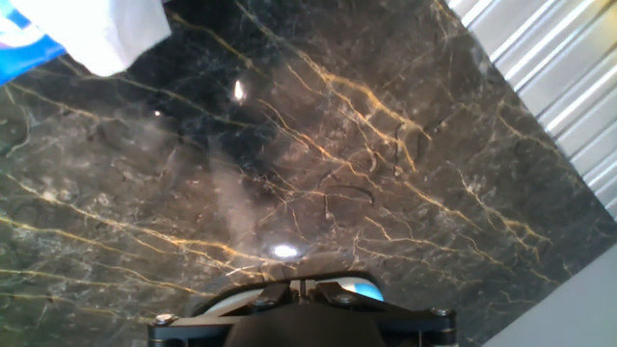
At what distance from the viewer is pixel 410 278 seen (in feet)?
1.353

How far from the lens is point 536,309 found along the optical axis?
554mm

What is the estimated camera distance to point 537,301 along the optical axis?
548 mm

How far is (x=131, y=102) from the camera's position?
0.720ft

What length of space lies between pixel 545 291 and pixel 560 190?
0.195m

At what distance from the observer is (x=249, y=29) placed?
21.5cm

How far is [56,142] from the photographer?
0.219 metres

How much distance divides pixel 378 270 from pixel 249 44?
0.802ft

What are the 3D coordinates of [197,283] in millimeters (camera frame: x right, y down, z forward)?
(-84, 84, 319)

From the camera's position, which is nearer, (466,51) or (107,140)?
(107,140)

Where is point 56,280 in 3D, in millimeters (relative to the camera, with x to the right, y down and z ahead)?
(-160, 69, 274)

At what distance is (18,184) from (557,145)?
1.244ft

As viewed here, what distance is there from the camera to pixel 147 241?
0.279 metres

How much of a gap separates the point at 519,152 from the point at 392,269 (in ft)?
0.479

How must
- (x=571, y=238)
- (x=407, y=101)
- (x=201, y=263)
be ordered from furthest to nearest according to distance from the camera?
(x=571, y=238) → (x=201, y=263) → (x=407, y=101)

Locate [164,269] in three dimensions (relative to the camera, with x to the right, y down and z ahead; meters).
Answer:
(-0.101, 0.068, 0.299)

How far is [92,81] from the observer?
0.207m

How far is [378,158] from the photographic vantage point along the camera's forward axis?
0.301 metres

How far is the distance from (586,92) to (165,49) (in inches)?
12.03

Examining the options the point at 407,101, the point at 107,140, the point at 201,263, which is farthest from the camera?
the point at 201,263

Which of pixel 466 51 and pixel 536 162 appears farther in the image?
pixel 536 162

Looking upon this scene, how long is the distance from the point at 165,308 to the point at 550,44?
1.075 ft
